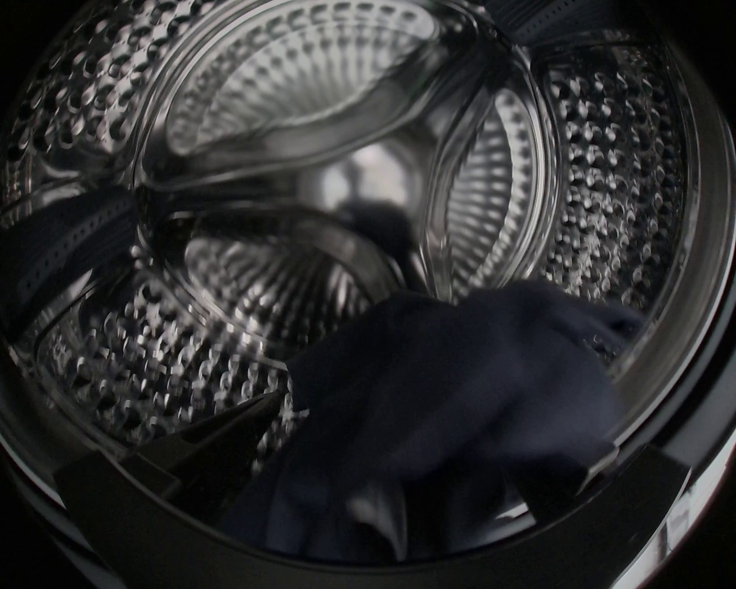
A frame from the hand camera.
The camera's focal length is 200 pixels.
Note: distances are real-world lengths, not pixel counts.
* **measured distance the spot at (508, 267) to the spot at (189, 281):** 42.4 cm
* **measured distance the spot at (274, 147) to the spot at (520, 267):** 31.6 cm
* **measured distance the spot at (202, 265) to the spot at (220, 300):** 4.9 cm
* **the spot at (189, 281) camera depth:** 18.9 cm
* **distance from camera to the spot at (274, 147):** 12.3 cm
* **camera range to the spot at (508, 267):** 24.8 cm
